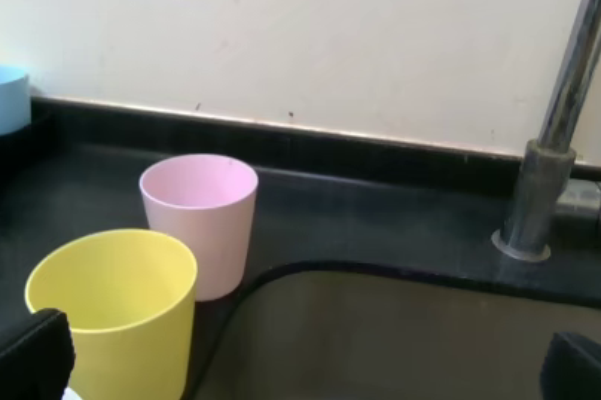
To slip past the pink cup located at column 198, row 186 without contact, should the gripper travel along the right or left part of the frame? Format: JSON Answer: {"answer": "right"}
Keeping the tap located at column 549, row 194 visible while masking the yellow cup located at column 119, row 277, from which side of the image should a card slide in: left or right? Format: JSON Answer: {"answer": "left"}
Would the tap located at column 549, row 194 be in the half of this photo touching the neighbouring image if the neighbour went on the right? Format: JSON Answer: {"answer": "yes"}
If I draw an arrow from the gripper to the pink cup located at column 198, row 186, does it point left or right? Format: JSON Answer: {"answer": "left"}
